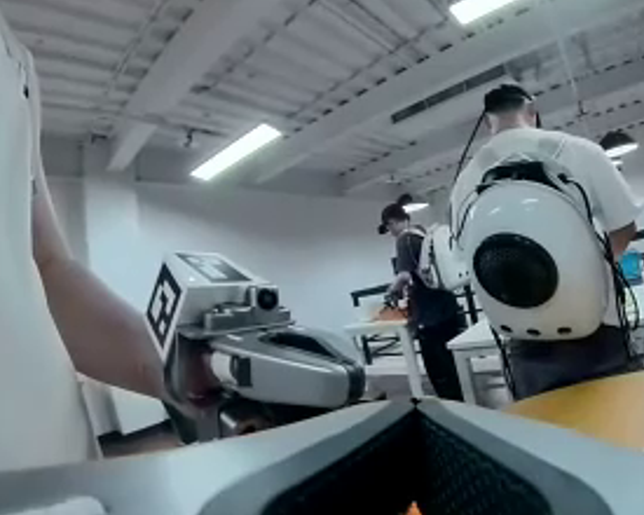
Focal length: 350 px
From the camera's point of view, which is nearer: the spot at pixel 429,312 or the spot at pixel 528,268?
Answer: the spot at pixel 528,268
depth of the spot at pixel 581,239
Answer: ~55.3cm
Which is nearer to the camera, would you say: the spot at pixel 579,237 or the spot at pixel 542,150?
Answer: the spot at pixel 579,237
20cm — is the spot at pixel 530,230 closer than that to the camera? Reply YES or NO.
Answer: NO
The spot at pixel 516,261 — depth?
Answer: ~59.3cm
Find the real distance, not the image one, between the spot at pixel 429,312 and the spot at pixel 530,230.
Answer: ~187.3cm
Q: distance between the spot at pixel 581,239 and the spot at pixel 542,150?
Answer: ~34.2cm
The spot at pixel 516,261 to the spot at pixel 579,237, how far?
Answer: ~13.7cm
